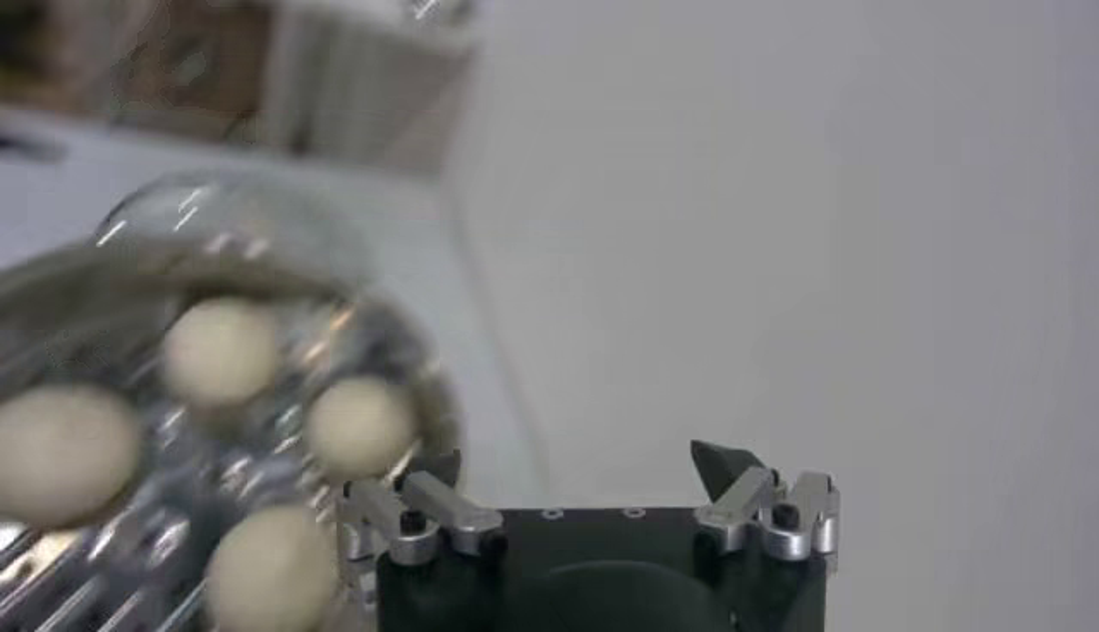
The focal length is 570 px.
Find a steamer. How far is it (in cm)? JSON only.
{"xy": [105, 277], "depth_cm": 36.7}
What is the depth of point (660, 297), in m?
0.526
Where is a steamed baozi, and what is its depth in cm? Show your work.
Position in the image: (220, 349)
Edges: (221, 297), (221, 406)
Apparent span = 406 - 297 = 109 px
Real span ≈ 8.0 cm
Distance from the camera = focal length * real span / apparent span = 570 * 8.0 / 109 = 41.8 cm
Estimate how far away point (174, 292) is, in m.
0.411
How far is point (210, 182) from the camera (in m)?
0.712
